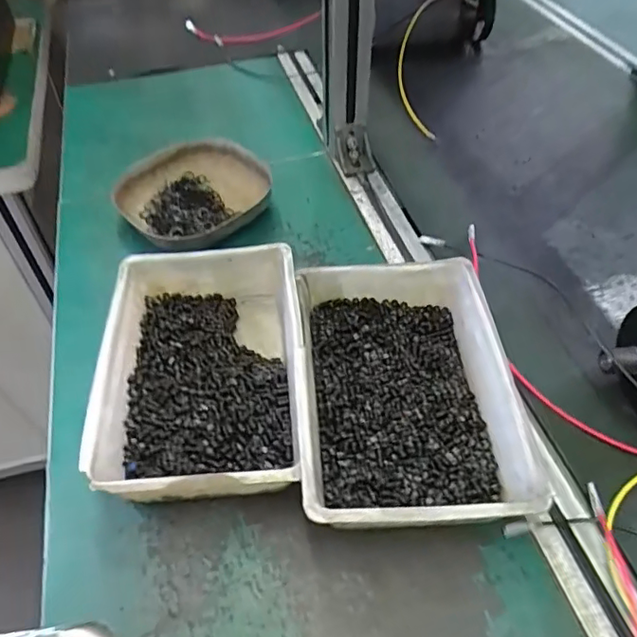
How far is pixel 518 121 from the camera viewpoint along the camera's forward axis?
650 mm

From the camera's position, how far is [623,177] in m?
0.577

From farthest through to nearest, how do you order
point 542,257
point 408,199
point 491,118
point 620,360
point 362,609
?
1. point 491,118
2. point 408,199
3. point 542,257
4. point 620,360
5. point 362,609

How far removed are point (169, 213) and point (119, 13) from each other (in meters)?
0.569

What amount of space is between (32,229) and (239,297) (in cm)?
39.8

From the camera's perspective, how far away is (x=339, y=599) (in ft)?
1.062

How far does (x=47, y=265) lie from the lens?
2.431ft

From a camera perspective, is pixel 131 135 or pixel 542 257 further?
pixel 131 135

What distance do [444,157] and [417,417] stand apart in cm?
33.2

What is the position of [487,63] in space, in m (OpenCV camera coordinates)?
(0.229, -0.346, 0.739)

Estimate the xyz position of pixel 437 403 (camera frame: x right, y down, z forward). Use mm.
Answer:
(86, 61, 394)

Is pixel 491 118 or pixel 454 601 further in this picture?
pixel 491 118

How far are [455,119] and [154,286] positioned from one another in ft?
1.348

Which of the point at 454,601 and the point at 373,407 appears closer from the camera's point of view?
the point at 454,601

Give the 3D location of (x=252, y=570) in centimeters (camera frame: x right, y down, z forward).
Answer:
(-4.1, 15.5, 33.5)

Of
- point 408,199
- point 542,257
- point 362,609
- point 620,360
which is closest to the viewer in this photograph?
point 362,609

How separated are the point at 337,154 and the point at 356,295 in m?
0.226

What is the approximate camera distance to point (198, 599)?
0.325 m

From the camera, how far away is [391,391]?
0.394 m

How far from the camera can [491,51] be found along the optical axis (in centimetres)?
75.3

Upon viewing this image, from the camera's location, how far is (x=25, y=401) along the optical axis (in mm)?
809

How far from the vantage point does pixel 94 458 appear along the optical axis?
0.333 meters

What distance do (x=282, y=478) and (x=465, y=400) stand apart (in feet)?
0.505
